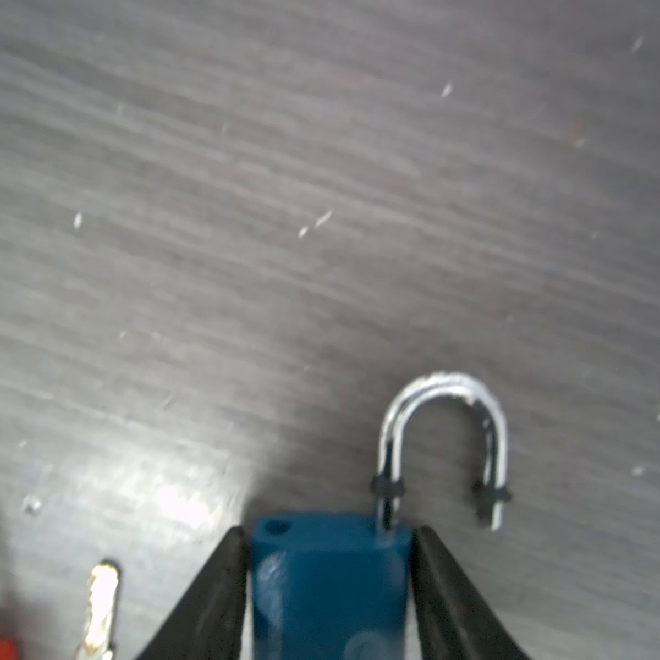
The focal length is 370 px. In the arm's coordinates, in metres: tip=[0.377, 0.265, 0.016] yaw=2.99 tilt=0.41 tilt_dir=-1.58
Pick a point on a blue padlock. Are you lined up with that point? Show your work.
Blue padlock: pixel (330, 583)
Where the gripper would land: (328, 543)
Error right in the picture ≈ 0.001 m
Error up in the picture ≈ 0.000 m
Picture right, in the arm's axes = (cos(yaw), sin(yaw)) = (cos(2.99), sin(2.99)) = (-0.989, 0.151)
Picture up, in the arm's axes = (-sin(yaw), cos(yaw)) = (-0.151, -0.989)
Move = error right · picture right + error up · picture up = 0.001 · (-0.989, 0.151) + 0.000 · (-0.151, -0.989) = (-0.001, 0.000) m
Target = tip + move = (0.377, 0.265) + (-0.001, 0.000) = (0.376, 0.265) m
Distance to move = √((-0.001)² + 0.000²) = 0.001 m
Lined up (within 0.02 m)? 0.001 < 0.02, so yes
